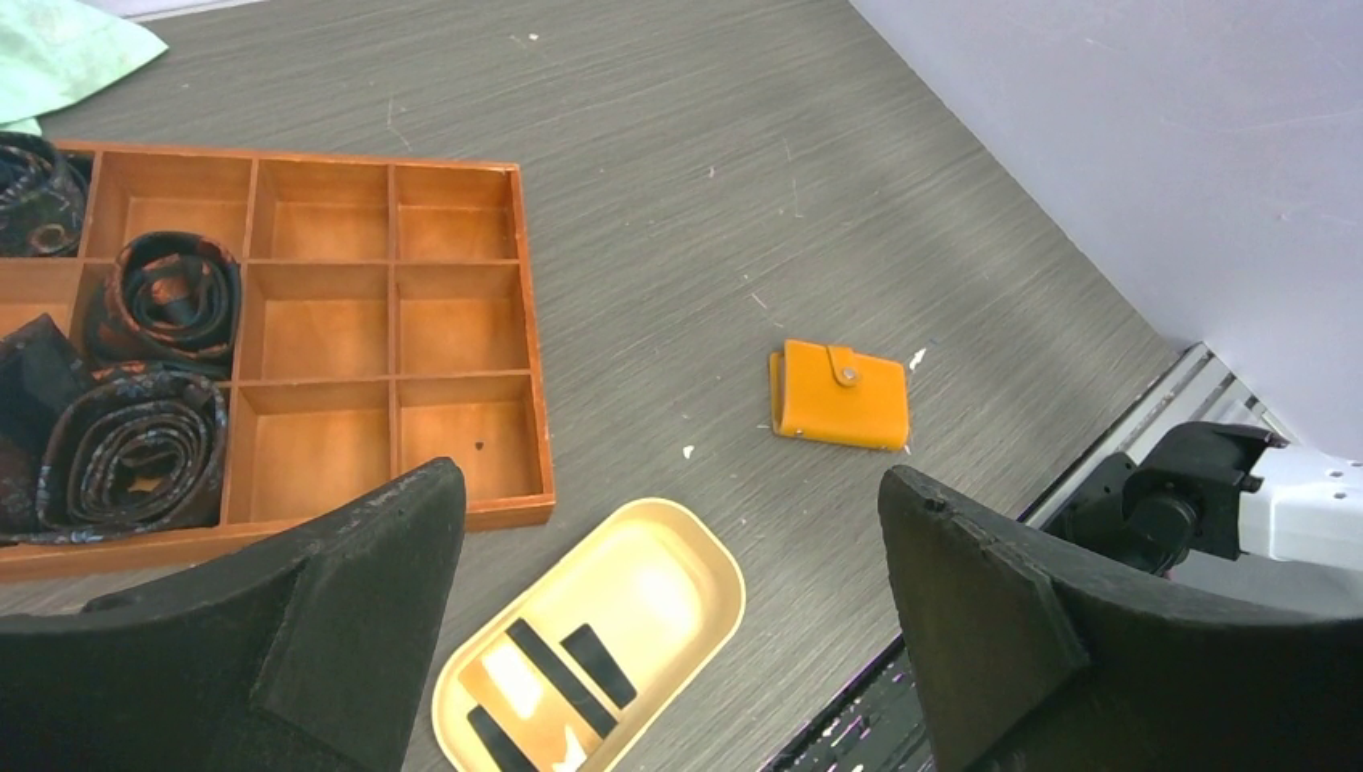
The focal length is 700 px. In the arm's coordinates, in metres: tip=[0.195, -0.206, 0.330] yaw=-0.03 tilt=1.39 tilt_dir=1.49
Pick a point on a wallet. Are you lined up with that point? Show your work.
Wallet: at (839, 390)
Spot straight below the gripper: (531, 666)
Error right in the picture ≈ 0.213 m
Error up in the picture ≈ 0.207 m
Picture right, in the arm's axes = (cos(yaw), sin(yaw)) = (cos(-0.03), sin(-0.03)) = (1.000, -0.030)
Picture up, in the arm's axes = (-sin(yaw), cos(yaw)) = (0.030, 1.000)
Move = error right * picture right + error up * picture up = 0.213 * (1.000, -0.030) + 0.207 * (0.030, 1.000) = (0.219, 0.201) m
Goal = tip + move = (0.195, -0.206) + (0.219, 0.201) = (0.414, -0.005) m
Distance to move = sqrt(0.219^2 + 0.201^2) = 0.297 m
Lined up (within 0.02 m)? 0.297 >= 0.02, so no
